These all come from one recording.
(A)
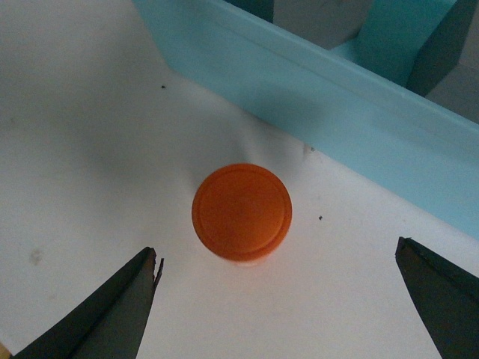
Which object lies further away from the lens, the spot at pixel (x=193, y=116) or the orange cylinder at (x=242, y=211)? spot at pixel (x=193, y=116)
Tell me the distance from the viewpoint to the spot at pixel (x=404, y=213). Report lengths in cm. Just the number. 22.1
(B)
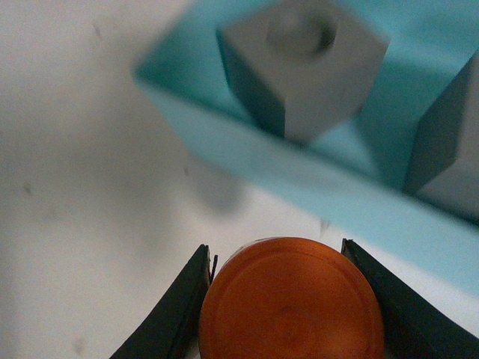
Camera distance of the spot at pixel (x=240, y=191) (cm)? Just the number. 27.8
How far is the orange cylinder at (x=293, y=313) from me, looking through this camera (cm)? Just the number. 7.3
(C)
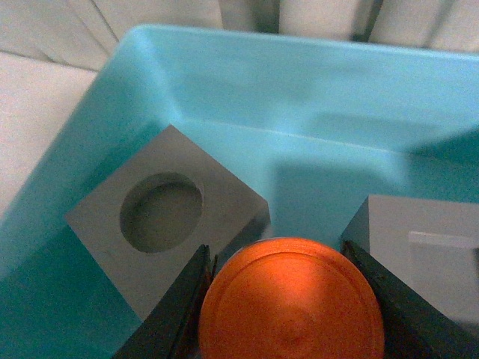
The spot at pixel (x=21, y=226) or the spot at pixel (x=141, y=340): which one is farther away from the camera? spot at pixel (x=21, y=226)
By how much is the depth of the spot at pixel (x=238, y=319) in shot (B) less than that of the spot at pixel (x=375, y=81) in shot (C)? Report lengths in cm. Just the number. 13.5
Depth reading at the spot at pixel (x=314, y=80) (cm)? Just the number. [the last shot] 22.3
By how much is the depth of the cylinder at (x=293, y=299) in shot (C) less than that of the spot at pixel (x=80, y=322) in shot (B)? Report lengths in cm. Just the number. 17.0
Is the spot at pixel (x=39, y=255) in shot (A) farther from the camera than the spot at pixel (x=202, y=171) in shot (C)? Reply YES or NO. YES
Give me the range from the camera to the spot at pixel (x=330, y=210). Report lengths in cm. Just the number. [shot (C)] 24.9
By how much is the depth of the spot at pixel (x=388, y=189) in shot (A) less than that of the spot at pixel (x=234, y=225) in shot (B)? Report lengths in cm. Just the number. 5.2
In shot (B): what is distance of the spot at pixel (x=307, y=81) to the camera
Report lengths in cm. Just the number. 20.3
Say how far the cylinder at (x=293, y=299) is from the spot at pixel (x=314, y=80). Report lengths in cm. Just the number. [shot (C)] 18.7
